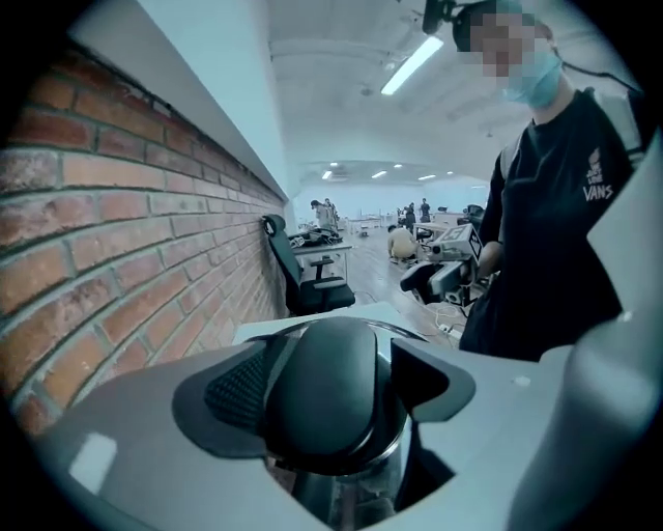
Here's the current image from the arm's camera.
Point (303, 254) or point (439, 136), farther from camera? Answer: point (439, 136)
Tell me whether point (199, 343) is closer to the camera than point (398, 135). Answer: yes
What's the distance from my viewpoint to point (374, 132)? Answer: 7.9 ft
Give the depth of point (287, 277) relative to the camera. Answer: 3.7 ft
Distance of point (367, 278) from the lens? Answer: 8.6 ft
I'd like to know the distance between point (287, 277) and point (439, 136). Answer: 14.2 ft
Length of the straight line joining point (374, 132) and point (398, 135)? Answer: 1.7 ft
